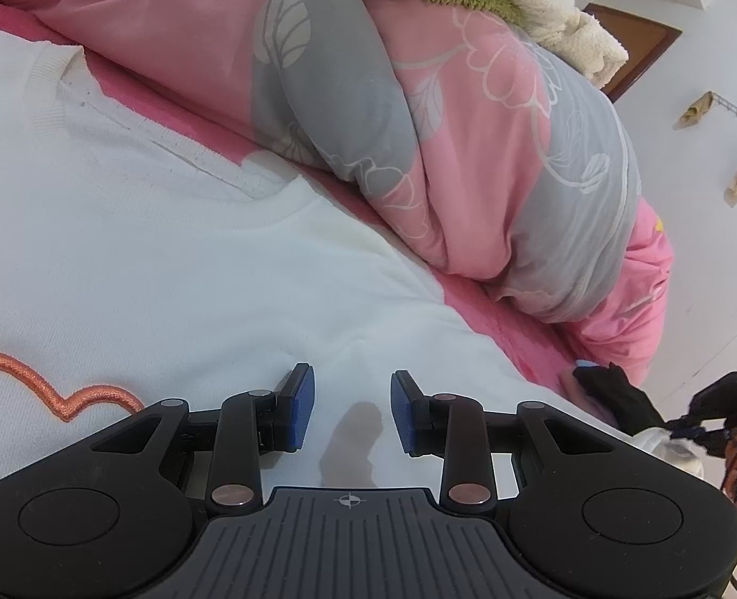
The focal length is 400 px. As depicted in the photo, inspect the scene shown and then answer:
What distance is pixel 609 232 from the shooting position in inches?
15.34

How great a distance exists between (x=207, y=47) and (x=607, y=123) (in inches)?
14.51

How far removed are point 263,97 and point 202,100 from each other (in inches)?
1.54

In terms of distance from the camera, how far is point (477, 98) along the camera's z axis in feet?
0.847

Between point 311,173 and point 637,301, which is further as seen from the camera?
point 637,301

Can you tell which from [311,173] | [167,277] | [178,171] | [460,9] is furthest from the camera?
[311,173]

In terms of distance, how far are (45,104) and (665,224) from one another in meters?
1.713

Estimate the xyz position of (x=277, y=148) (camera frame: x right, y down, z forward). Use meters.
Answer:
(-0.064, -0.108, 0.269)

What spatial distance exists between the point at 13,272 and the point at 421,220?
0.924ft

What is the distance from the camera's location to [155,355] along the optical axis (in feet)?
0.371

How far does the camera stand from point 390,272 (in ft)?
0.901

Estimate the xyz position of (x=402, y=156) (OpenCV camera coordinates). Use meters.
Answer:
(0.025, -0.102, 0.273)

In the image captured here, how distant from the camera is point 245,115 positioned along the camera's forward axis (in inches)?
9.19

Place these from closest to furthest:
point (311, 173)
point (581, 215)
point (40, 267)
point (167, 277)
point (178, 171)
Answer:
point (40, 267), point (167, 277), point (178, 171), point (311, 173), point (581, 215)

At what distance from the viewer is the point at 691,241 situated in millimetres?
1120

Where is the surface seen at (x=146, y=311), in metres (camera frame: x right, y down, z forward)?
(-0.075, 0.005, 0.121)

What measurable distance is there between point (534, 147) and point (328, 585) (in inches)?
12.33

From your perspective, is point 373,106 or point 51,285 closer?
point 51,285

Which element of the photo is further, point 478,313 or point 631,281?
point 631,281

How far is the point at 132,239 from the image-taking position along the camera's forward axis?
134 millimetres

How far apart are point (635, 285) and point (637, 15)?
2229 mm

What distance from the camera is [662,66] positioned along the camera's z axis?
1.344m

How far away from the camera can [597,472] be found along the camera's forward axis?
65 millimetres
